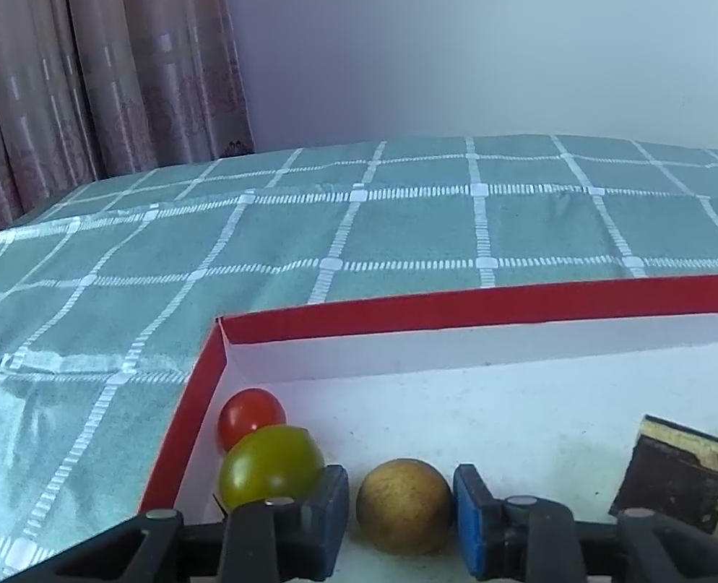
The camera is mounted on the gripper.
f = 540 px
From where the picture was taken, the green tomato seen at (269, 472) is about 15.6 cm away.
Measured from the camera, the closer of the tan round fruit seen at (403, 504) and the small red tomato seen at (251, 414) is the tan round fruit.
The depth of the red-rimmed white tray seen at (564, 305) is 21.8 cm.
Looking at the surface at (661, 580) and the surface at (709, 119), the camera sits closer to the surface at (661, 580).
